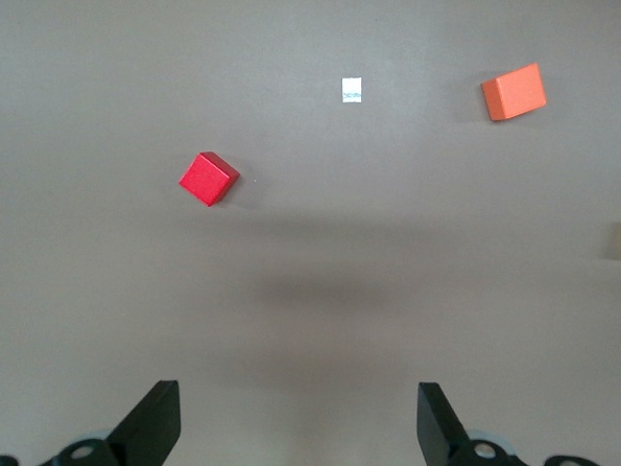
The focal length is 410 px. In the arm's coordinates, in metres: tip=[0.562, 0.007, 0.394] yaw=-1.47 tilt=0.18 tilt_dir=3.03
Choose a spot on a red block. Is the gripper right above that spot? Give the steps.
Red block: pixel (210, 177)
Going straight down, the gripper lands at: (328, 207)
Offset right in the image ≈ -0.144 m
Offset up in the image ≈ 0.051 m
Image right, in the arm's axes = (cos(yaw), sin(yaw)) = (cos(-1.47), sin(-1.47)) = (0.101, -0.995)
Image up, in the arm's axes = (-sin(yaw), cos(yaw)) = (0.995, 0.101)
Move = offset right × image right + offset up × image up = -0.144 × (0.101, -0.995) + 0.051 × (0.995, 0.101) = (0.036, 0.148) m
New position = tip + move = (0.562, 0.007) + (0.036, 0.148) = (0.598, 0.155) m
Distance to move = √(0.036² + 0.148²) = 0.152 m
Lined up (within 0.02 m)? 0.152 ≥ 0.02, so no
